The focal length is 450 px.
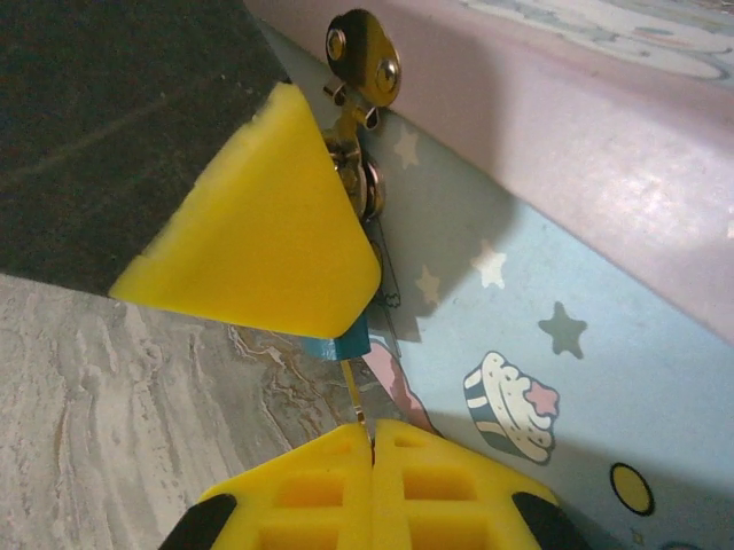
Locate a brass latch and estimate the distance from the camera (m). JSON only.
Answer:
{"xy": [361, 52], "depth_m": 0.069}

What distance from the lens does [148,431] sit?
163 mm

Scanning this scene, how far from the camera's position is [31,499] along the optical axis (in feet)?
0.51

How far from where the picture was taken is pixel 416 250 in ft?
0.25

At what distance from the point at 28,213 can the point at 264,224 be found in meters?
0.03

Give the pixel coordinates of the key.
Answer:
(358, 401)

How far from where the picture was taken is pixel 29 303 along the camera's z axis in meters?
0.21

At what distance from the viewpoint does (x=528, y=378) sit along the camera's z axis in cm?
6.1

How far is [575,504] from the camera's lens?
2.45 inches

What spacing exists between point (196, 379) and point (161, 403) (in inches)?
0.60

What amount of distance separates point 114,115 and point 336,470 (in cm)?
5.9

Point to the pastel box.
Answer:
(539,287)

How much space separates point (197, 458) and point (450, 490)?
0.11 m

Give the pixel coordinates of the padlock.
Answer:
(344,340)

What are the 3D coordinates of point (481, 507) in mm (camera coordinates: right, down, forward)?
(15, 32, 61)

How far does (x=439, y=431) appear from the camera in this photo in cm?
8.8

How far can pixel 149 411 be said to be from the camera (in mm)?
168

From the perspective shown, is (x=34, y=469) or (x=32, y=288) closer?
(x=34, y=469)

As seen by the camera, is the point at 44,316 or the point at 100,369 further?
the point at 44,316

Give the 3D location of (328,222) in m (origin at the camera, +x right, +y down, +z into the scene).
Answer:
(-0.006, -0.008, 0.070)

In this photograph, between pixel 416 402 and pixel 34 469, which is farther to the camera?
pixel 34 469
